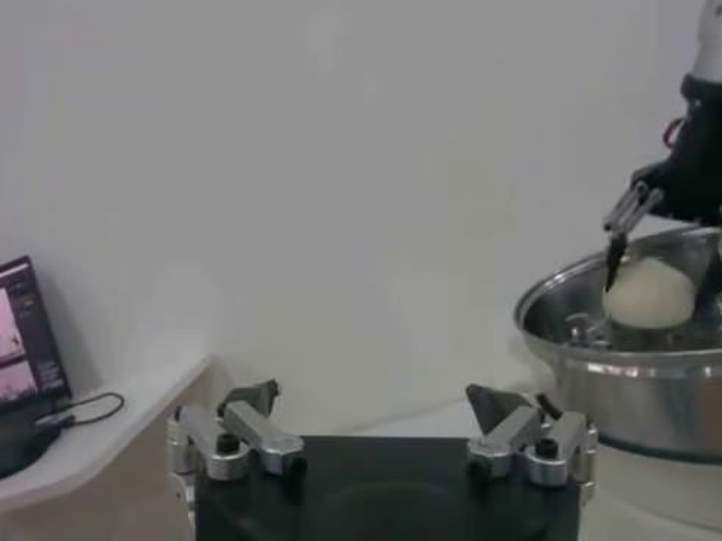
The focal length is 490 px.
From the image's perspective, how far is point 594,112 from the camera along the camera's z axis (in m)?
0.675

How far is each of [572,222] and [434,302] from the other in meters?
0.234

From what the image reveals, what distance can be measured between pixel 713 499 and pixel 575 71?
0.561 metres

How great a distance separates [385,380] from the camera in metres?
0.792

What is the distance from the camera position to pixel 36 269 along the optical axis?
0.841 m

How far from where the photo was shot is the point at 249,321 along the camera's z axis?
0.806m

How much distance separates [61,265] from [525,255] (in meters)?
0.780

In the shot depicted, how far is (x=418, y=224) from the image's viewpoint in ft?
2.434

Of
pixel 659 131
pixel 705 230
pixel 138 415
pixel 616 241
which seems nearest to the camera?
pixel 616 241

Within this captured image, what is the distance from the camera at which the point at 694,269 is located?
481 mm

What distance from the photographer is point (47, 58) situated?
2.547 feet

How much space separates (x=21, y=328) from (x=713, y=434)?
3.119ft

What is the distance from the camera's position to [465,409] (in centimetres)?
75.0

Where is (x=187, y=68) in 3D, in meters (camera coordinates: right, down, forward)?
(-0.271, -0.315, 0.749)

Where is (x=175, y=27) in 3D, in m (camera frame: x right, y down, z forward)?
(-0.287, -0.376, 0.741)

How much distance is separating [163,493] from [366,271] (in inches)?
22.53

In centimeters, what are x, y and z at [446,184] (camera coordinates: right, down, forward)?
(12.7, -12.8, 72.5)

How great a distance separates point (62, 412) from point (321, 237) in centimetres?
48.7

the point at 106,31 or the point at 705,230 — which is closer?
the point at 705,230

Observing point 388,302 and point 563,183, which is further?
point 388,302

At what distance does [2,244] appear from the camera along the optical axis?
84.3 centimetres

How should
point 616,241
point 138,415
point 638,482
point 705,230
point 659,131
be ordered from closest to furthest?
point 638,482
point 616,241
point 705,230
point 138,415
point 659,131

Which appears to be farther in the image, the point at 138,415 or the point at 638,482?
the point at 138,415
